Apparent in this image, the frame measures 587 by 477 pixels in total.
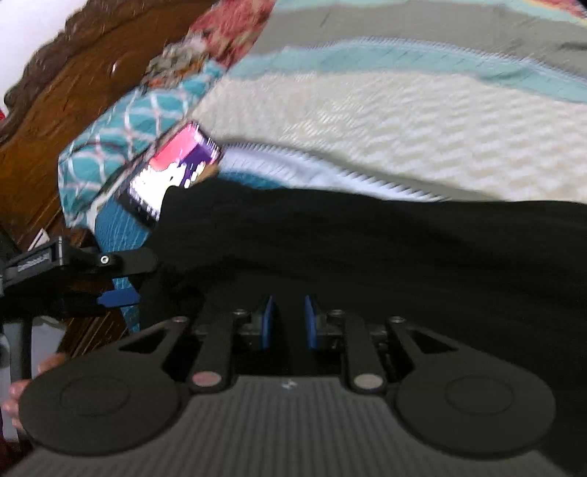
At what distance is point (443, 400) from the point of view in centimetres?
4.5

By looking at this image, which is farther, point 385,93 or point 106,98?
point 106,98

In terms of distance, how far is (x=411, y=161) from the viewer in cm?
29.2

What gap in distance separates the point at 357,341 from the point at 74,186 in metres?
0.689

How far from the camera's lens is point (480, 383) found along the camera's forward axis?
4.7 centimetres

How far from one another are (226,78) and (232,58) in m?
0.121

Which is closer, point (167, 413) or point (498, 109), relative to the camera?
point (167, 413)

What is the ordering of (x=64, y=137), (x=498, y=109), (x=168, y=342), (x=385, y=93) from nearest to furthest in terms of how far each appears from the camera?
(x=168, y=342) < (x=498, y=109) < (x=385, y=93) < (x=64, y=137)

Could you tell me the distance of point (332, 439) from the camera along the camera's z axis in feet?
0.129

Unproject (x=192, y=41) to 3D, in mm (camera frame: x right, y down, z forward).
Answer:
(-371, -762, 816)

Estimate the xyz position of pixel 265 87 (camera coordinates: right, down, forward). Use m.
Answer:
(-0.060, -0.384, 0.626)

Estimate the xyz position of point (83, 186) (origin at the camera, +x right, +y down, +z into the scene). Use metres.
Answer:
(-0.478, -0.120, 0.501)

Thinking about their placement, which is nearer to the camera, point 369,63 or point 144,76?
point 369,63

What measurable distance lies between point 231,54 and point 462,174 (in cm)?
84.5

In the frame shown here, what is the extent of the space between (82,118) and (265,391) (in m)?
1.072

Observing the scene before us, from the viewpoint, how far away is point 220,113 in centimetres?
60.7

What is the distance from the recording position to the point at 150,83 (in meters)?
0.739

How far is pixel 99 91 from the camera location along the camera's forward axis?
0.714 metres

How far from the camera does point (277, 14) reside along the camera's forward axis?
72.4 centimetres

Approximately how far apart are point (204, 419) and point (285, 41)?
899 millimetres

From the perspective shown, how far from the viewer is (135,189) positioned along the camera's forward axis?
14.54 inches

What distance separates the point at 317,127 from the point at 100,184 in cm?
49.8

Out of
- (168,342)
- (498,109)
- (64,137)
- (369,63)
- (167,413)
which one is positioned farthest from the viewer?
(64,137)
